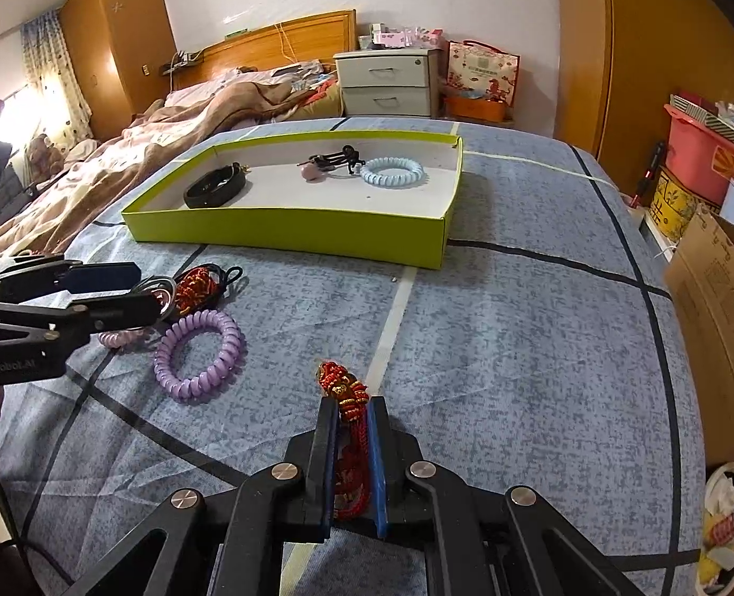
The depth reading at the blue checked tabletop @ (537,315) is 5.9 inches.
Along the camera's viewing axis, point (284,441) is 4.6 inches out.
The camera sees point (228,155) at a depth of 12.9 inches.
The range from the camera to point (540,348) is 5.4 inches.
